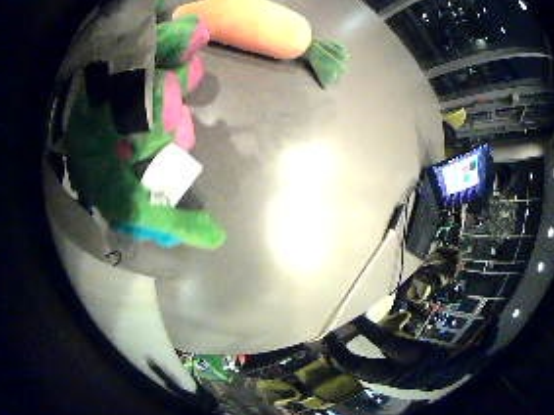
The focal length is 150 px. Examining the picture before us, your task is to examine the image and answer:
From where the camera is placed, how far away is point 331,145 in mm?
174

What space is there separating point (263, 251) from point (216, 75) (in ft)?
0.649

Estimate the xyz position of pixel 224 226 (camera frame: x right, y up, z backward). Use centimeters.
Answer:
(-5.3, -2.0, -15.1)

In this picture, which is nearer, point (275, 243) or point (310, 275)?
point (275, 243)

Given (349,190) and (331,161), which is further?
(349,190)

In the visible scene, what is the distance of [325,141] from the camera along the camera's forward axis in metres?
0.170

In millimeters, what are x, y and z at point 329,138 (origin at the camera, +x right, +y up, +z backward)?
(70, 91, -171)

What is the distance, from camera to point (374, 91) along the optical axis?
18.5 cm

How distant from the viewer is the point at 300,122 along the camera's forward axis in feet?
0.500

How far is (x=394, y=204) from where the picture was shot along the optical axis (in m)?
0.260

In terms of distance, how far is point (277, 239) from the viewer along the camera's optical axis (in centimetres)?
17.3

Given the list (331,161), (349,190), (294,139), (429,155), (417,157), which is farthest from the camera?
(429,155)

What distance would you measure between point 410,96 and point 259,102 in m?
0.493

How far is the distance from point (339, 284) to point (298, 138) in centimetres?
24.3

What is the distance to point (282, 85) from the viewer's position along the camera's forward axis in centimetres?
13.4

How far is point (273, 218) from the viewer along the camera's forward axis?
0.546 ft

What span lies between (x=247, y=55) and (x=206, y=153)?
12.5 centimetres

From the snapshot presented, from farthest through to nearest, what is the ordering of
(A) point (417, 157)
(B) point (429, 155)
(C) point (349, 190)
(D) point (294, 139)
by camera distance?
(B) point (429, 155), (A) point (417, 157), (C) point (349, 190), (D) point (294, 139)

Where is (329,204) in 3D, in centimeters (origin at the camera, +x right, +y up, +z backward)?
(7.0, 0.2, -19.1)

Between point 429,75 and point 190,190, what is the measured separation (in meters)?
2.983

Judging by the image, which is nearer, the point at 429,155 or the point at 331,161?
the point at 331,161

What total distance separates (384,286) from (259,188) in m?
0.406

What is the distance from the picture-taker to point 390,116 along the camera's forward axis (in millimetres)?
213
